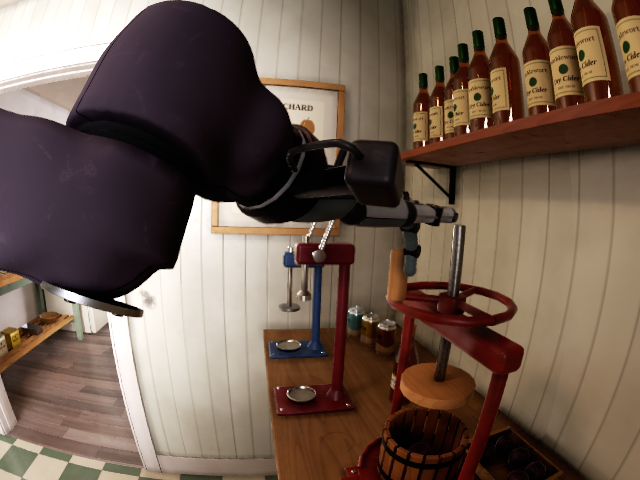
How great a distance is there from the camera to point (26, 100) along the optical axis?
6.679 ft

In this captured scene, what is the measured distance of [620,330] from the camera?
1.307 ft

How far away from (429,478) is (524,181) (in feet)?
2.242

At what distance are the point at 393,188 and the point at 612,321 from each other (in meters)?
0.638

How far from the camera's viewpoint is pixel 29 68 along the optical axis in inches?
36.84

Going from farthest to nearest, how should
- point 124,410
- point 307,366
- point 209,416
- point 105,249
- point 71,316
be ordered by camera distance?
point 71,316 → point 124,410 → point 209,416 → point 307,366 → point 105,249

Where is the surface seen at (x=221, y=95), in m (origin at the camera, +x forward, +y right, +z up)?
(0.118, -0.040, 0.058)

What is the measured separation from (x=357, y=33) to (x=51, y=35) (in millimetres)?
1501

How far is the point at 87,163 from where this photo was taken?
84 mm

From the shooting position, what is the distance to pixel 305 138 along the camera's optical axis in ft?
0.592

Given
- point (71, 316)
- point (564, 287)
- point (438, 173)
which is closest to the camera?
point (564, 287)

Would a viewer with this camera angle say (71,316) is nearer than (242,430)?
No

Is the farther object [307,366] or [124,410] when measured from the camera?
[124,410]

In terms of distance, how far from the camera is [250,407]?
4.428ft

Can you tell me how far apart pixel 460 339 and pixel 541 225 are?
0.491 meters

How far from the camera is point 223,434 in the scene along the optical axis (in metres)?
1.340

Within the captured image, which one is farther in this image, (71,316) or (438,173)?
(71,316)

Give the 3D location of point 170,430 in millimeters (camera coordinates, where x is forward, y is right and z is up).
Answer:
(1286, -740, -943)

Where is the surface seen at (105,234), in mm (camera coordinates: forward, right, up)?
(87, -68, 2)

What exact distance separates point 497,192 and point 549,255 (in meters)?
0.249

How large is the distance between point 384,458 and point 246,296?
3.239 feet

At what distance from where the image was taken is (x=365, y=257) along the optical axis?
1.370 meters

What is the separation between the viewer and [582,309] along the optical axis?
499 millimetres
